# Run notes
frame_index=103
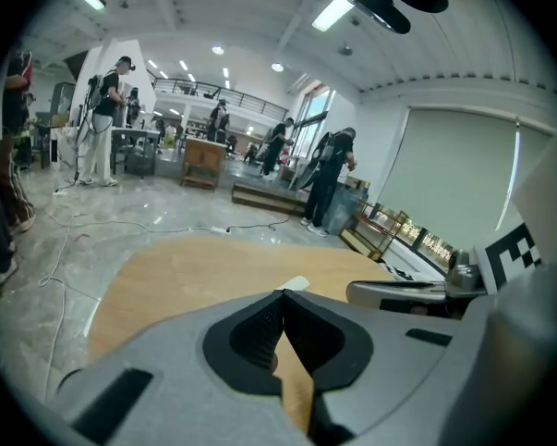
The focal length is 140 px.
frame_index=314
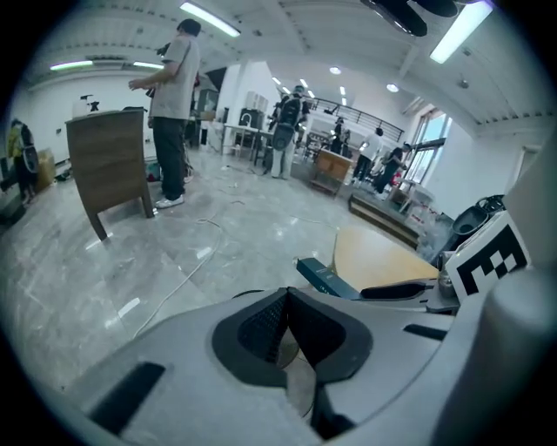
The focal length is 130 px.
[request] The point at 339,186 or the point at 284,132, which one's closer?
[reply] the point at 284,132
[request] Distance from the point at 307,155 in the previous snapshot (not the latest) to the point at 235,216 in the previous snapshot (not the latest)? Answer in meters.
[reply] 3.89 m
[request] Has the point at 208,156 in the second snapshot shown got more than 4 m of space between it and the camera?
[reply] no
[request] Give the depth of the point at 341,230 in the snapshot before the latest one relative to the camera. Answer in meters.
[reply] 2.09 m
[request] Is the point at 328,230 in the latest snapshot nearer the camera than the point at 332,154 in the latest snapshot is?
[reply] yes
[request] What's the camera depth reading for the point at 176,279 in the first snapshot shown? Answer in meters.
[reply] 0.24 m
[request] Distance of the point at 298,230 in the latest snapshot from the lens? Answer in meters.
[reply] 1.17 m
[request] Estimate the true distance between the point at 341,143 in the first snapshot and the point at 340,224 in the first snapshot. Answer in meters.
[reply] 1.14 m
